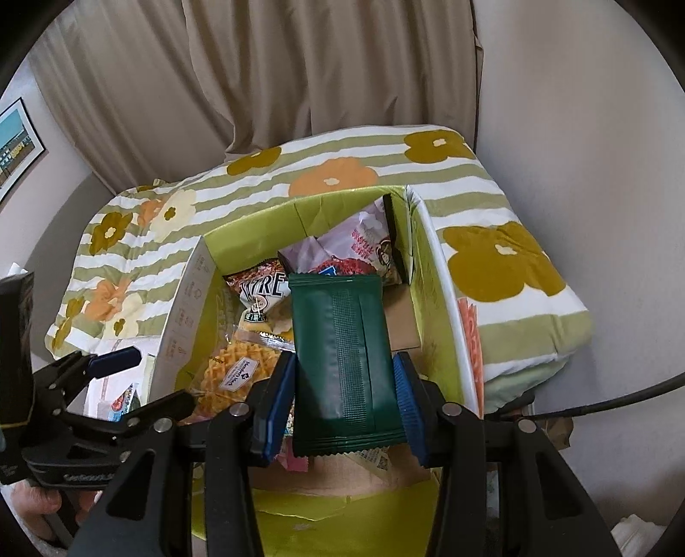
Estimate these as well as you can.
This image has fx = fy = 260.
Q: Camera distance of the spot at (536, 180), in inches?
A: 24.3
Q: Camera distance of the snack box at (436, 274), in inches?
A: 7.5
Q: Camera distance of the spot at (294, 365), in inches?
A: 4.4
Q: Camera distance of the spot at (181, 271), in inches?
A: 26.0
Q: Camera distance of the spot at (335, 328), in inches?
A: 4.9
Q: Camera distance of the spot at (338, 71), in inches?
A: 32.4
Q: depth of the spot at (542, 226)
Answer in inches.
A: 25.2
